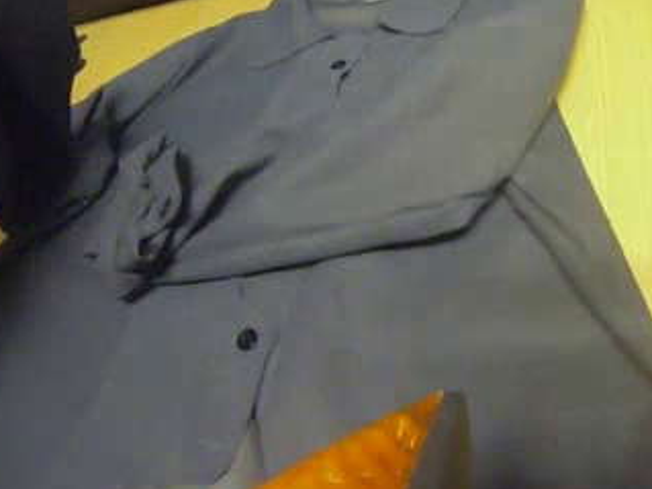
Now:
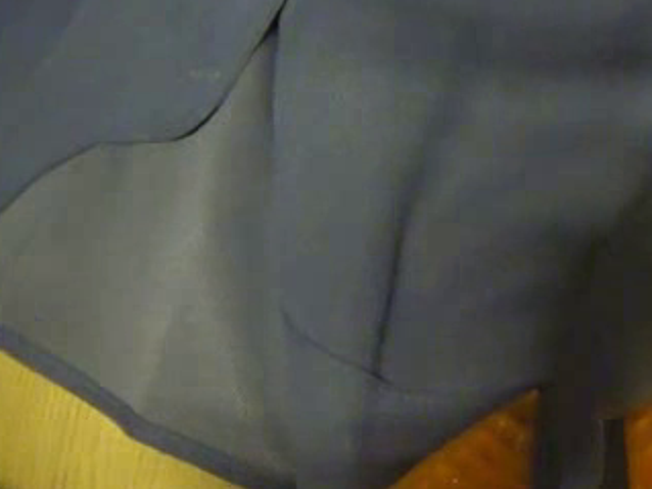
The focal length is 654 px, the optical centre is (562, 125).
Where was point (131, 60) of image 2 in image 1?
[156, 435]
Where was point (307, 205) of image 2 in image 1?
out of view
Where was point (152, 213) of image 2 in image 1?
out of view
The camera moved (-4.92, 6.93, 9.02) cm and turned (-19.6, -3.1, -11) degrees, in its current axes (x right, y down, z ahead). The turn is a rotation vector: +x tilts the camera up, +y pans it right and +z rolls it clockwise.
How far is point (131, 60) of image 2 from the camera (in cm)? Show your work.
In image 1: (156, 435)
Lens distortion: too large to triangulate
Estimated depth ≈ 20.4 cm
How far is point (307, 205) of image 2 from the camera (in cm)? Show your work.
In image 1: out of view, so can't triangulate
Estimated depth ≈ 16.1 cm
